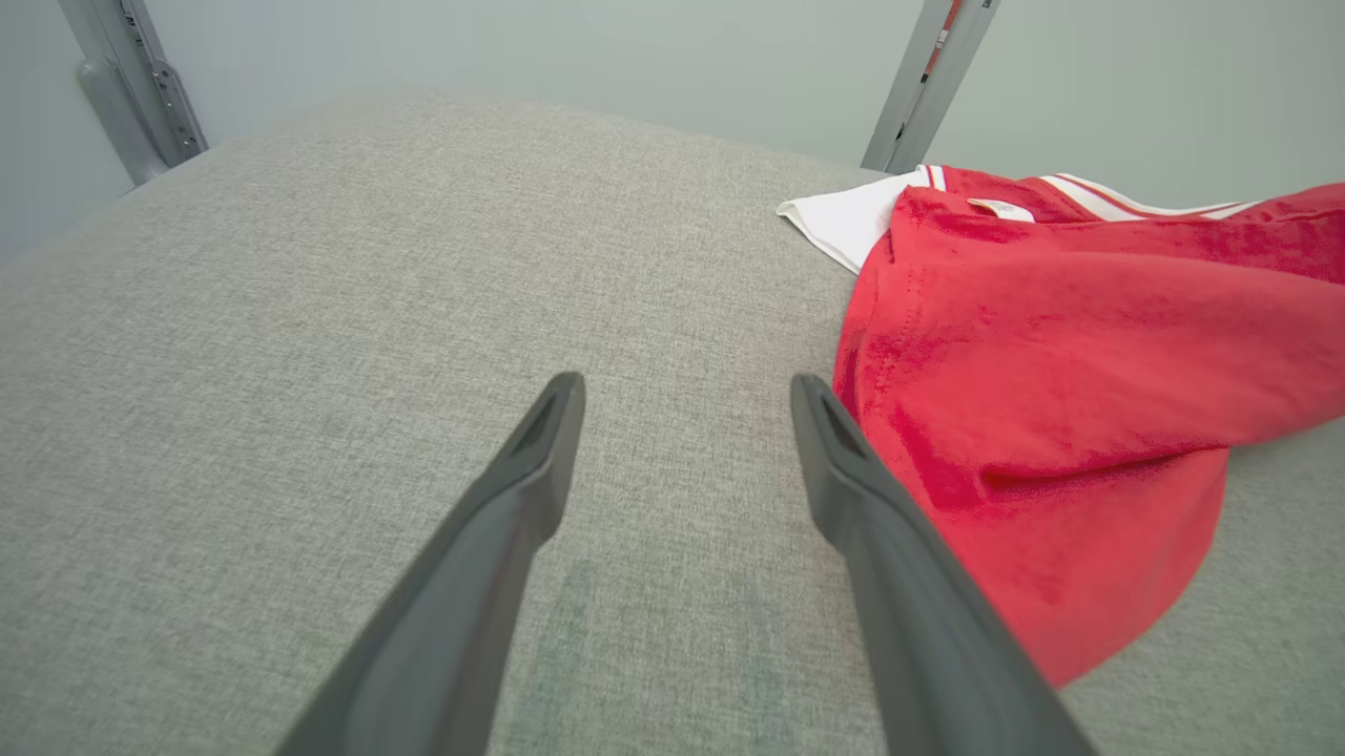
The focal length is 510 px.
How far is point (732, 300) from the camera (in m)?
0.233
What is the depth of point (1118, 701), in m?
0.140
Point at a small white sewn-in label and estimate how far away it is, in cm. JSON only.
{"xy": [1015, 213], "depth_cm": 29.5}
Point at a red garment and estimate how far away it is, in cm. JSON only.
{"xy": [1080, 348], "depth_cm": 19.6}
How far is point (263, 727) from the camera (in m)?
0.110
